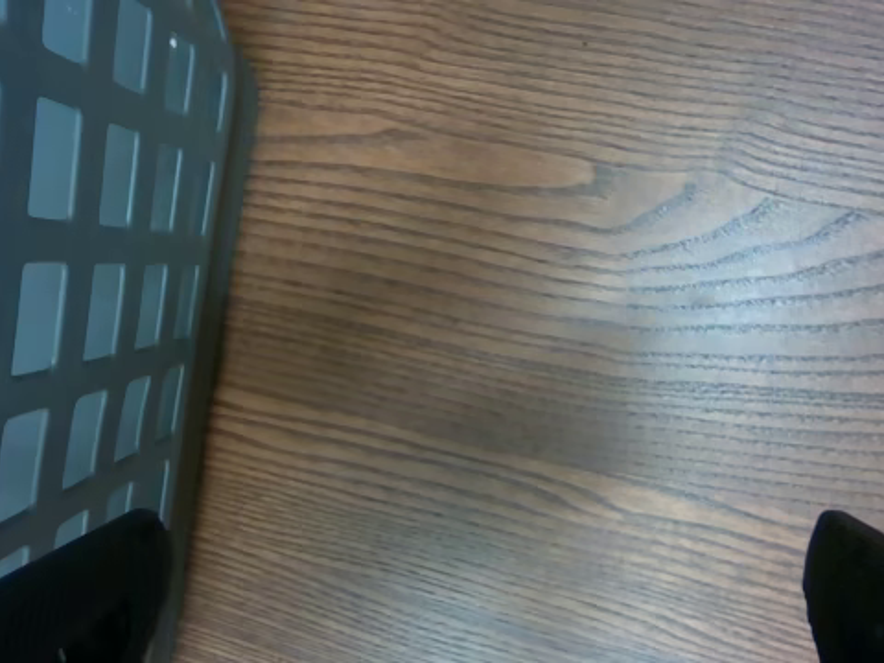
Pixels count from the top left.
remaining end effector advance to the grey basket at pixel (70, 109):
77 mm
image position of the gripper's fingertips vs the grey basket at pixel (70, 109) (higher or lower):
lower
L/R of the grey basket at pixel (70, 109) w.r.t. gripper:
left
